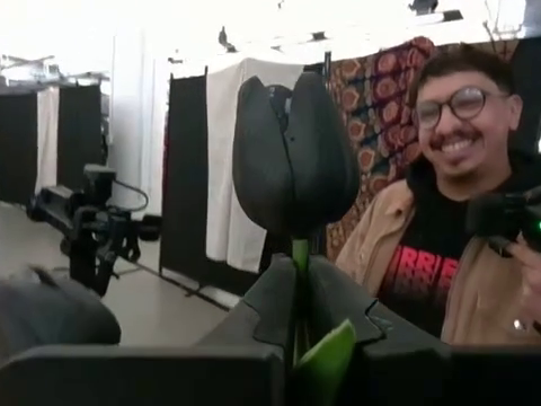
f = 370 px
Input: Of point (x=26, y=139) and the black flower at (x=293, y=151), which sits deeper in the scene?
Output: point (x=26, y=139)
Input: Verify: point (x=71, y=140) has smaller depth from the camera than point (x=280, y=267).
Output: No.
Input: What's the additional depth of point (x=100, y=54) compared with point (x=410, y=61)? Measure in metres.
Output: 2.6
